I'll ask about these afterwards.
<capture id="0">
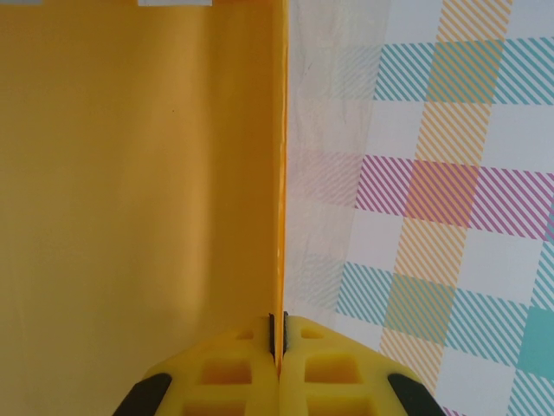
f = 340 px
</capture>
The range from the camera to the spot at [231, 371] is 7.1cm.
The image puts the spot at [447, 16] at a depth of 49.2cm.
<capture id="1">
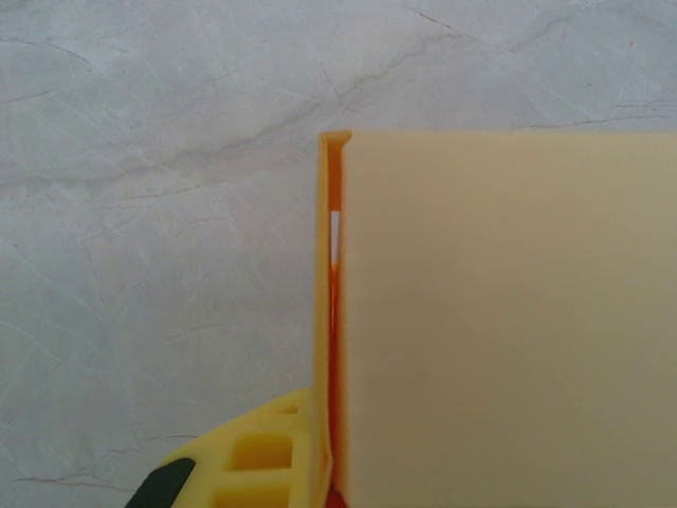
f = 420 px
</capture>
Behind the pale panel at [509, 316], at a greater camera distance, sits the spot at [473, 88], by 13.6cm.
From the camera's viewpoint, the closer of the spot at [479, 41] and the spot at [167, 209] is the spot at [167, 209].
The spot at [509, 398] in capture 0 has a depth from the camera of 45.6cm.
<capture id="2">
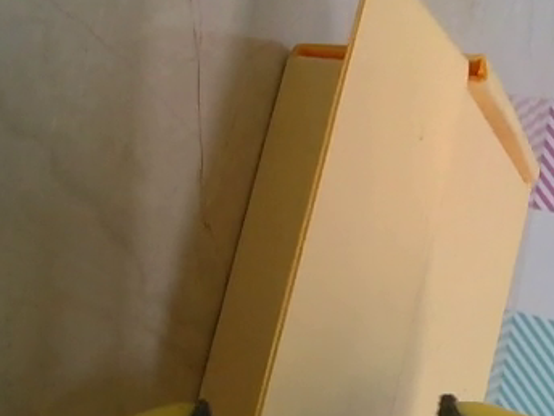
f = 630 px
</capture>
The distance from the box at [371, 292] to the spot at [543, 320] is 46.6cm.
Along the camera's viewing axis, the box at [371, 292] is 9.5cm out.
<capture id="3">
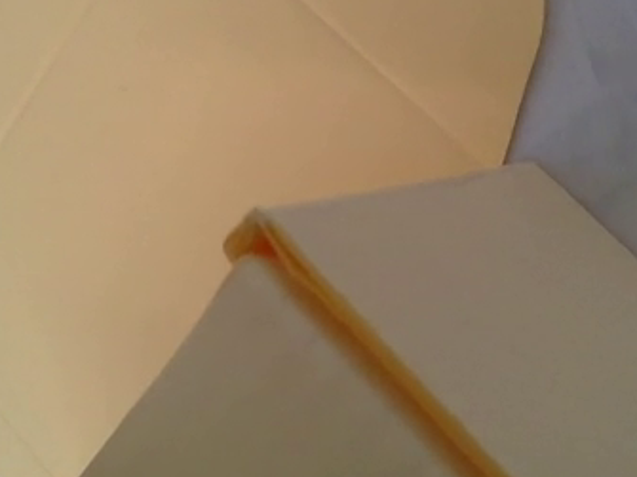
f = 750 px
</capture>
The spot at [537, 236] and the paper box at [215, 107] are 8.4cm apart.
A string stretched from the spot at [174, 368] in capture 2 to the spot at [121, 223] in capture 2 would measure 3.5cm.
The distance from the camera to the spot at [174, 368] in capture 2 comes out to 12.3cm.
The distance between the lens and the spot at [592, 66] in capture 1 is 18.6cm.
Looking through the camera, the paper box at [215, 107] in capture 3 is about 17.1cm away.
